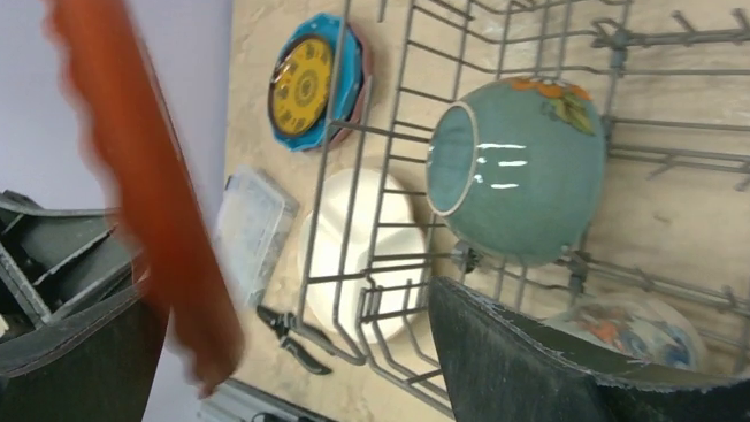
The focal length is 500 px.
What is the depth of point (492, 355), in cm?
9.6
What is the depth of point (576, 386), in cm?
6.6
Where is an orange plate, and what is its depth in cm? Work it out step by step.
Location: (108, 74)
Opposite edges: (114, 180), (181, 156)
Span in pixels = √((181 - 114)² + (180 - 156)²) = 71 px
True span ≈ 1.8 cm
Depth = focal length · true span / span in pixels = 500 · 1.8 / 71 = 12.7 cm
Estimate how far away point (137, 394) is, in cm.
11.7
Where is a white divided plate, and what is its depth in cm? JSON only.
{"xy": [399, 240], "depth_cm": 59.1}
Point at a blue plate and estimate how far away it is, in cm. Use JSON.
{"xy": [322, 25], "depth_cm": 69.8}
